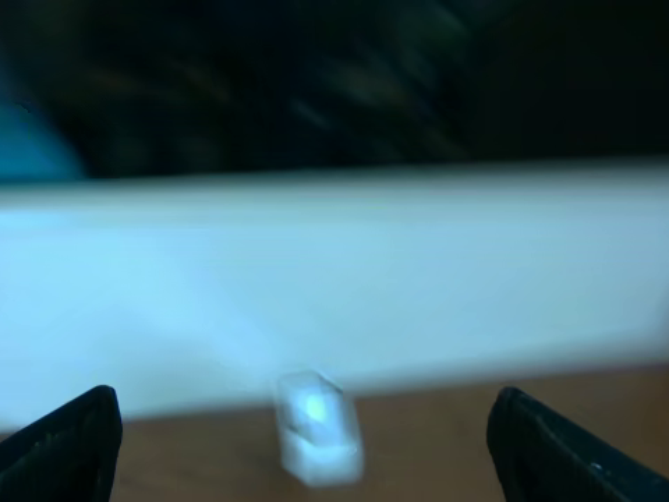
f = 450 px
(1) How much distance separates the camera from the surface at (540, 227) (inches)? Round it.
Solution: About 28 inches.
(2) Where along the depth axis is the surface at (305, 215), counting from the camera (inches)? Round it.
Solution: Somewhere near 23 inches.
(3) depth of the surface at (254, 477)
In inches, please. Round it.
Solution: Depth: 25 inches.
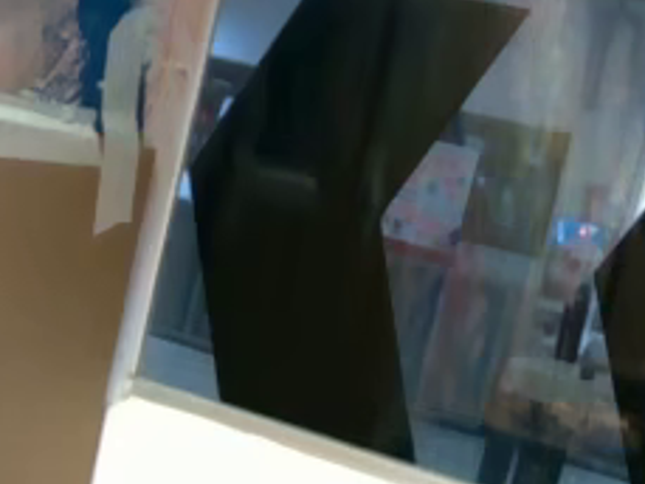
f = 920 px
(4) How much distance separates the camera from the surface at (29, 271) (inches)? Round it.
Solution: About 30 inches.
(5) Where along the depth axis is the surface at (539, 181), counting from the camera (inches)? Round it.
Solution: Somewhere near 31 inches.
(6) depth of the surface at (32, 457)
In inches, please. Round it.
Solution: Depth: 32 inches.
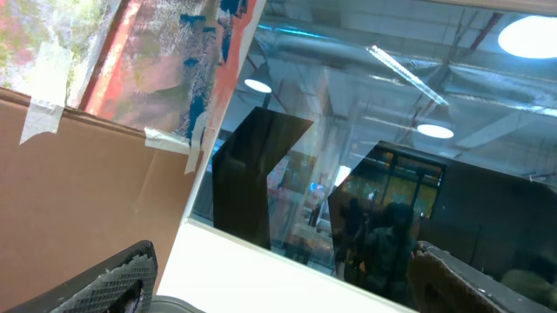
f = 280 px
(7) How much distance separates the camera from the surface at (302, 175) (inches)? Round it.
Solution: About 35 inches.
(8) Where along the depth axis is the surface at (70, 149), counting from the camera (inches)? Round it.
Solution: Somewhere near 20 inches.
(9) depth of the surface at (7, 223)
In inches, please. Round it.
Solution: Depth: 17 inches.
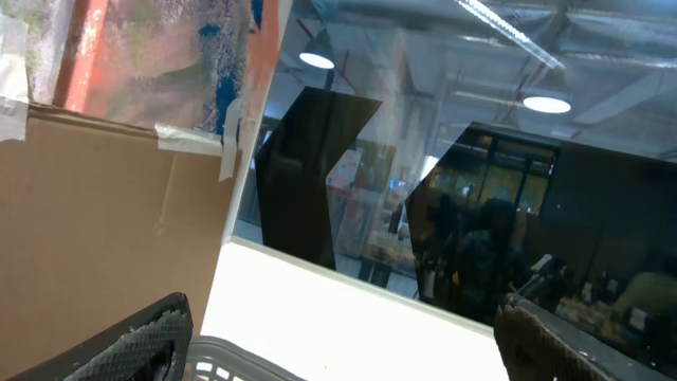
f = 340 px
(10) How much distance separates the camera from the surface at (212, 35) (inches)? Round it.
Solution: About 27 inches.
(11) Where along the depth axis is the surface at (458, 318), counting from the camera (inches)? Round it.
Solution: Somewhere near 30 inches.
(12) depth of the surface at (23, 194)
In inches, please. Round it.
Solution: Depth: 17 inches.
